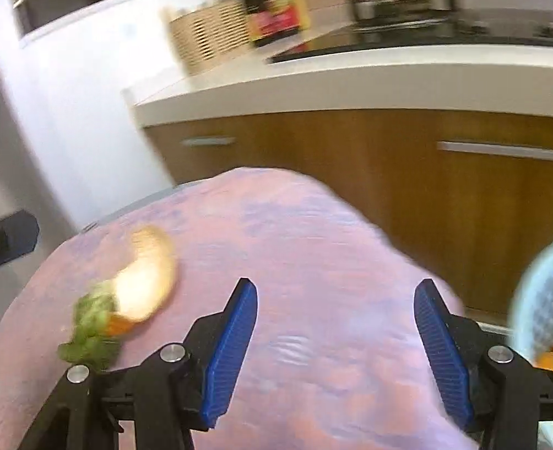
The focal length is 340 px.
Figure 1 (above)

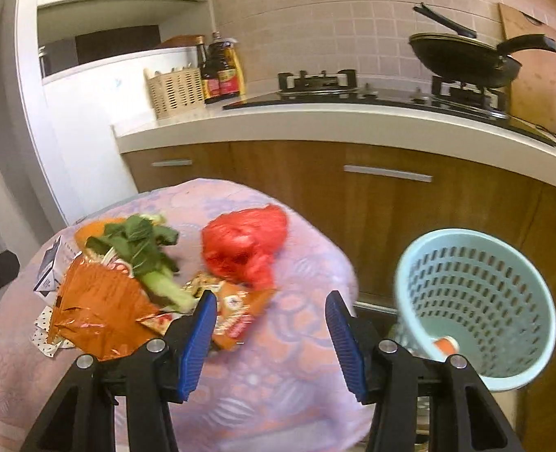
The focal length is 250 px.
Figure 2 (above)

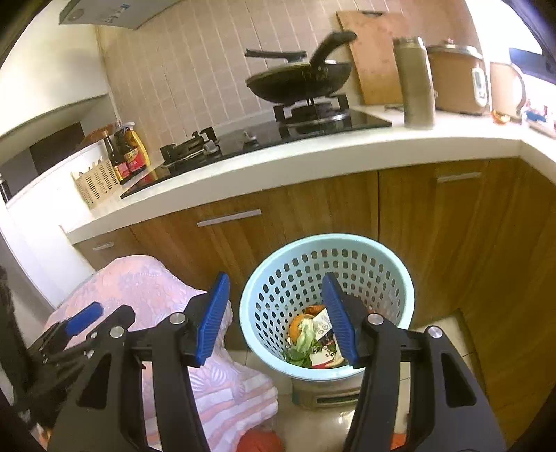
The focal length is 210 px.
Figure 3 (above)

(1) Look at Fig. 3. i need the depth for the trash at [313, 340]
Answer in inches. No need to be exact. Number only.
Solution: 15
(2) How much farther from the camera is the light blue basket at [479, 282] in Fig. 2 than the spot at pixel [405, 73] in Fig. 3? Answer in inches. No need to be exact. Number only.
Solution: 3
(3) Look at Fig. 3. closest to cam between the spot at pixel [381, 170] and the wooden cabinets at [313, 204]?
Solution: spot at pixel [381, 170]
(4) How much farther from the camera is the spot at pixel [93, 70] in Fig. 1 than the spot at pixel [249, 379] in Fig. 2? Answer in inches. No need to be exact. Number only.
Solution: 17
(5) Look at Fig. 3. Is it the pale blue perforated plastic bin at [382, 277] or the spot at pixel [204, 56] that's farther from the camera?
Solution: spot at pixel [204, 56]
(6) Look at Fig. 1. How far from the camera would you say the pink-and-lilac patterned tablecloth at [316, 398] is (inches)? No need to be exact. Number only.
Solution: 7
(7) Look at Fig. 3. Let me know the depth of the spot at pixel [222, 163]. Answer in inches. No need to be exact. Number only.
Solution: 16
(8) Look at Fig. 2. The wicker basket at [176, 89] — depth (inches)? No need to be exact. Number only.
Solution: 26
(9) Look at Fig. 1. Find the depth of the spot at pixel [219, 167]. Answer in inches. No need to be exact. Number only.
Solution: 25
